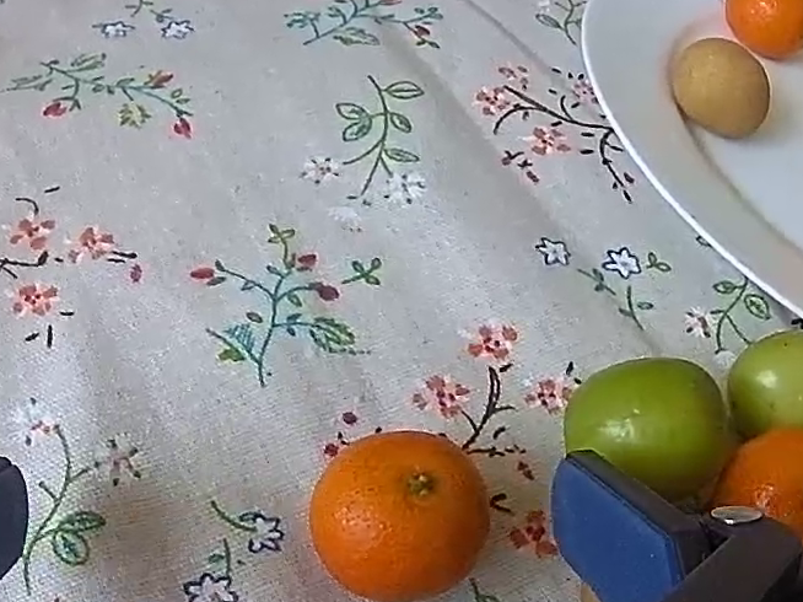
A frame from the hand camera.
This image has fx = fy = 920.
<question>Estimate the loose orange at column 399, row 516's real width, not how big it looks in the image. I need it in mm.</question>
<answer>About 31 millimetres across.</answer>
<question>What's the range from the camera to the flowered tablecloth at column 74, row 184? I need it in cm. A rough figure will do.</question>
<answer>It's roughly 22 centimetres from the lens.</answer>
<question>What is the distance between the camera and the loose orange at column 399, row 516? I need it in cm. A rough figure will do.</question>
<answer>It's 15 centimetres away.</answer>
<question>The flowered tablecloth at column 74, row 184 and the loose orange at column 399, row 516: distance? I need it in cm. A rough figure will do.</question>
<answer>Close to 12 centimetres.</answer>
